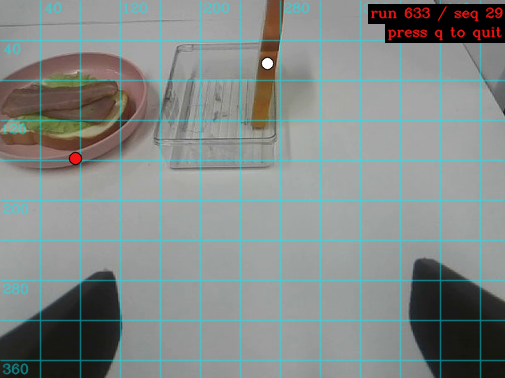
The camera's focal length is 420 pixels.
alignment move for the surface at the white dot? Shift it 0.7 inches to the right and 1.4 inches up.
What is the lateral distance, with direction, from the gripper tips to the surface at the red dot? Around 7.7 inches to the left.
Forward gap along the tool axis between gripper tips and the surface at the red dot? 13.9 inches.
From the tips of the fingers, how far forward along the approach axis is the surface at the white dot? About 14.3 inches.
